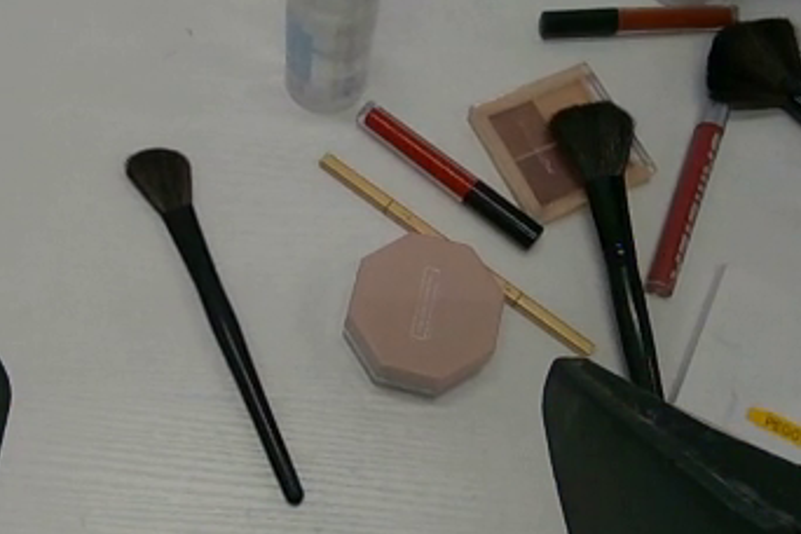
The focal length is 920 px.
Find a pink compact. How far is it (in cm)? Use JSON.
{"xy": [425, 300], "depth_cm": 38.2}
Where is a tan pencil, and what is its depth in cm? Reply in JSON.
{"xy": [331, 160], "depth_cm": 43.2}
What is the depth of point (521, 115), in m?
0.443
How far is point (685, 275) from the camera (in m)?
0.420
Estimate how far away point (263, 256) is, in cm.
41.8
